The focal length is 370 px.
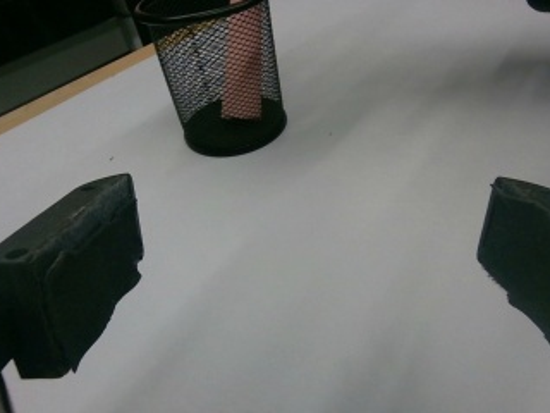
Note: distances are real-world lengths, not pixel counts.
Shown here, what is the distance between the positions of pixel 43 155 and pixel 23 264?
30.4cm

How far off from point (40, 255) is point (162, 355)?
0.119 metres

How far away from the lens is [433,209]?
20.8 centimetres

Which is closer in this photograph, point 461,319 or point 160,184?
point 461,319

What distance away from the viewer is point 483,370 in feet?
0.462

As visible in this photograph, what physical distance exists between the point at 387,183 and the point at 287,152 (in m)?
0.076

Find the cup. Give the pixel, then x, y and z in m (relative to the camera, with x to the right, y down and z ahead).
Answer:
[220,88], at (-0.036, -0.078, 0.247)

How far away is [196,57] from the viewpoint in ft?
0.762

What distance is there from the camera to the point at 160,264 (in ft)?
0.681

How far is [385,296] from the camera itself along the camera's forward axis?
17.2cm

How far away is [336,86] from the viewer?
33.4cm

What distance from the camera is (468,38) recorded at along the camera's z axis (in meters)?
0.375

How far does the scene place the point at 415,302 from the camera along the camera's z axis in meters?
0.167

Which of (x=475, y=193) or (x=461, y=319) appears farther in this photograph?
(x=475, y=193)

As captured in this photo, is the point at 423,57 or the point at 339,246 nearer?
the point at 339,246

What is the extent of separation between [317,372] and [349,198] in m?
0.107

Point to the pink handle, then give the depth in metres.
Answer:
(243, 78), 0.246 metres

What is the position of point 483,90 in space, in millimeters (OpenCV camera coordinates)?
(169, -94, 296)

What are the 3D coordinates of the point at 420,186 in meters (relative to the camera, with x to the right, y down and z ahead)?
(0.088, -0.012, 0.223)
